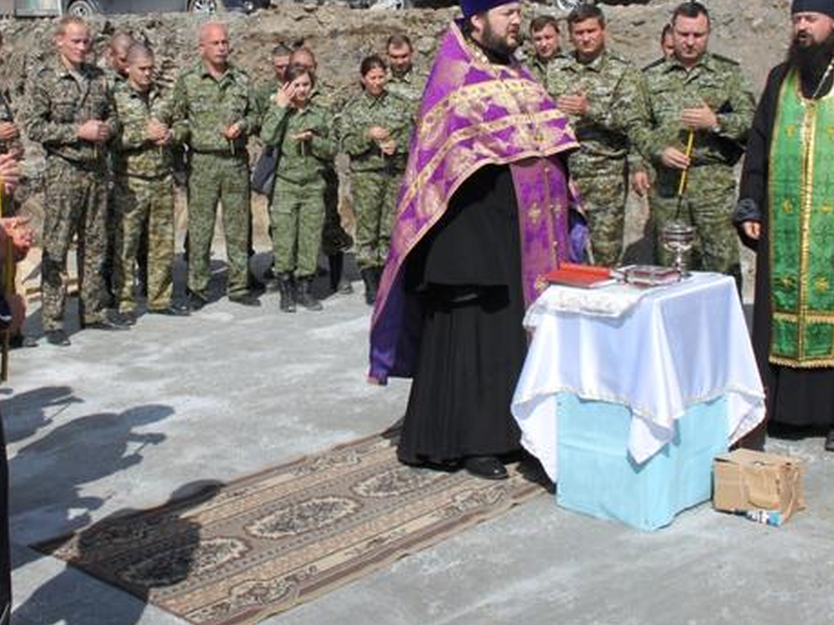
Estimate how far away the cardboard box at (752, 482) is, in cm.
481.2
